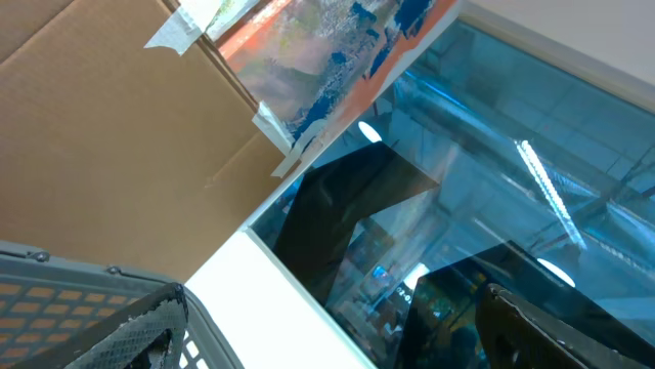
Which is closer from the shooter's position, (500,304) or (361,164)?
(500,304)

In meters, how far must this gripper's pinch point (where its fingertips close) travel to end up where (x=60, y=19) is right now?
0.45

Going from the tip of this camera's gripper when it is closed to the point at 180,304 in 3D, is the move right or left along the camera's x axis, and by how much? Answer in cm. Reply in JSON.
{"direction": "left", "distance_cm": 4.1}

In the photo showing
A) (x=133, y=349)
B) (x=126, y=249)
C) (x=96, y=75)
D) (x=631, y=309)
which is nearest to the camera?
(x=133, y=349)

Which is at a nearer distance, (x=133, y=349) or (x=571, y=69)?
(x=133, y=349)

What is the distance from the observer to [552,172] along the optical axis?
0.88m

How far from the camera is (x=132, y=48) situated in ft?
1.41

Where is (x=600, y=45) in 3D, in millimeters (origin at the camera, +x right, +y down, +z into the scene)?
(667, -344, 812)

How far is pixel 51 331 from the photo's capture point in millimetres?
430

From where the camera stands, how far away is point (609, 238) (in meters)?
0.79

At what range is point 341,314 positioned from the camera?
789mm

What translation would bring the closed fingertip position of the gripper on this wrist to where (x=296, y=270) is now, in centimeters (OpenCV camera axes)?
(-8.5, 18.4, 75.6)

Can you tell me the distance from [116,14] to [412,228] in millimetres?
723

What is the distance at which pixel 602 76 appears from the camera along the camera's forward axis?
831 mm

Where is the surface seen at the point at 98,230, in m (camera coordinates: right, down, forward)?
(-0.401, 0.078, 0.572)

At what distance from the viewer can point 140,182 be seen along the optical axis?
22.53 inches

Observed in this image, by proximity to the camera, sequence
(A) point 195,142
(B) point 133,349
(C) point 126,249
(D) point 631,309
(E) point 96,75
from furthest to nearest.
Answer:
(D) point 631,309 → (C) point 126,249 → (A) point 195,142 → (E) point 96,75 → (B) point 133,349

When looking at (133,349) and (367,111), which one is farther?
(367,111)

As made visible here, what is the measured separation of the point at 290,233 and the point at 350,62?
1.513 ft

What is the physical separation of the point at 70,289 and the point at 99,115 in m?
0.23

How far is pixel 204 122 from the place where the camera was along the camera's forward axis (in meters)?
0.59

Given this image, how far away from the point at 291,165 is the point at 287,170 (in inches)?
0.68

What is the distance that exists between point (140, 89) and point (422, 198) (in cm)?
68.0

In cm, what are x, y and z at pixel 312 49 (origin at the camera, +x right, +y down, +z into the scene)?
(-3.5, -27.2, 66.8)

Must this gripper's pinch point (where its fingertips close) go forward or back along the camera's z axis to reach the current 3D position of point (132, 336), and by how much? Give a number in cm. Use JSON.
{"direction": "back", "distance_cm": 2.5}

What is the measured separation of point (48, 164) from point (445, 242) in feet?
2.57

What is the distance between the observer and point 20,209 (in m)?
0.46
